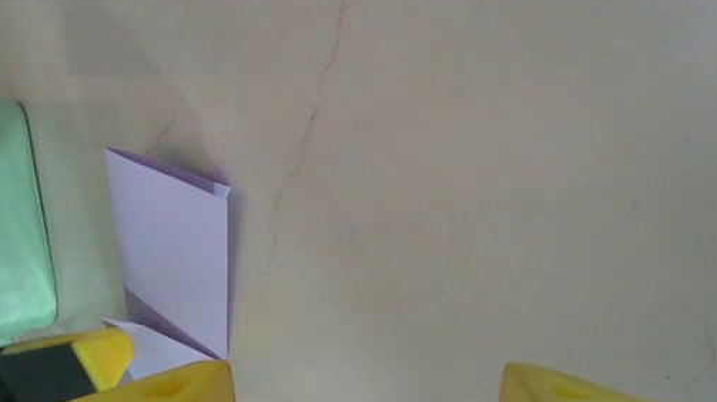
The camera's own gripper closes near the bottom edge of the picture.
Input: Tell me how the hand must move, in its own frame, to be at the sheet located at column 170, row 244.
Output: 117 mm left, 109 mm down, 215 mm forward.
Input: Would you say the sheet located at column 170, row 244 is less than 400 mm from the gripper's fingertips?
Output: Yep.
